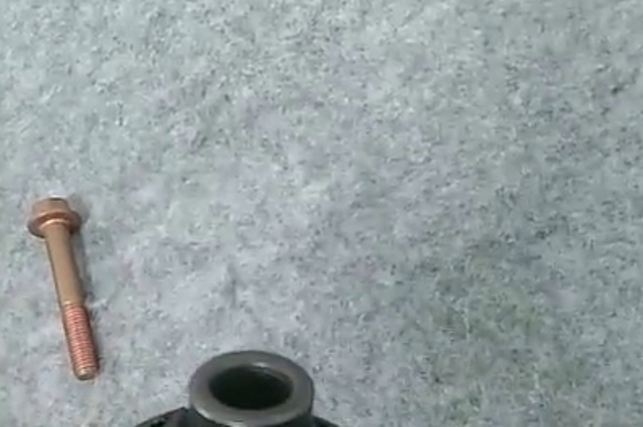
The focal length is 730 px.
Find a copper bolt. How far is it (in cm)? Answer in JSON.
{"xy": [55, 220], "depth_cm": 29.3}
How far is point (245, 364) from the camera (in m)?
0.12
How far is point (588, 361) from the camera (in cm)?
21.8
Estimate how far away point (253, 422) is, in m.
0.11
